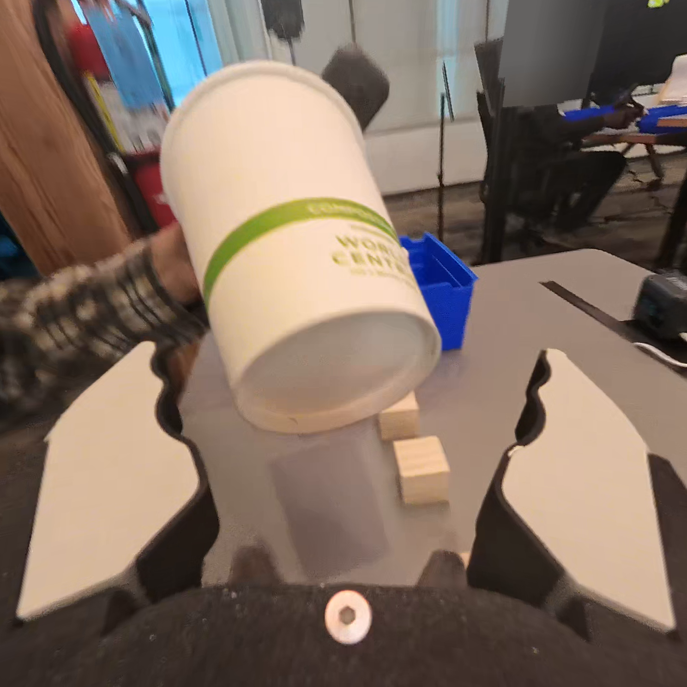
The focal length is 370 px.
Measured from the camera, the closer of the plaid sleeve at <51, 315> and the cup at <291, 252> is the cup.
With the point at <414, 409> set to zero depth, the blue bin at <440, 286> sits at 8.1 centimetres.
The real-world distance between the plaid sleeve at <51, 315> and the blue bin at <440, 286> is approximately 38.7 centimetres.
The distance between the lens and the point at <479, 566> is 23.9 centimetres.
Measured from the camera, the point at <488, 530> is 7.1 centimetres away.
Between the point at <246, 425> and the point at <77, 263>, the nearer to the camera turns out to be the point at <246, 425>.
